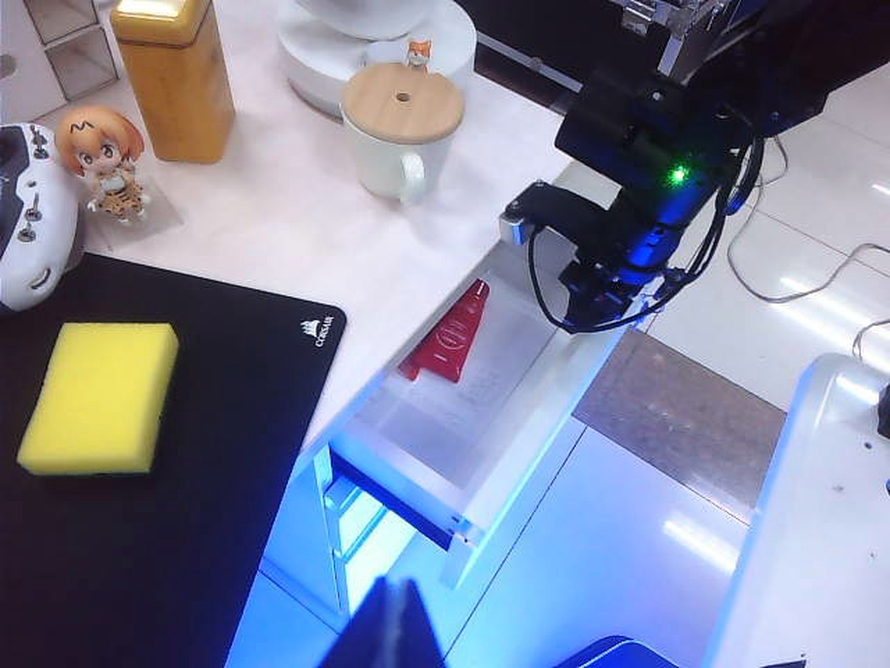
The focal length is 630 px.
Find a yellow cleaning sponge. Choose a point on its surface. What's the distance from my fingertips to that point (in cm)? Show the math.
Where the fingertips would meet: at (394, 589), depth ~ 9.5 cm
Yellow cleaning sponge: at (98, 397), depth ~ 39.6 cm
Forward = object depth - fingertip depth = 39.6 - 9.5 = 30.1 cm
Right of the fingertips ~ -21.5 cm
Down from the fingertips ~ 0.1 cm
Total distance = sqrt(forward**2 + right**2 + down**2) = sqrt(30.1**2 + (-21.5)**2 + 0.1**2) = 37.0 cm
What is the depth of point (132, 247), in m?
0.51
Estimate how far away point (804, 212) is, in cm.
180.9
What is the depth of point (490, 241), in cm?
56.6
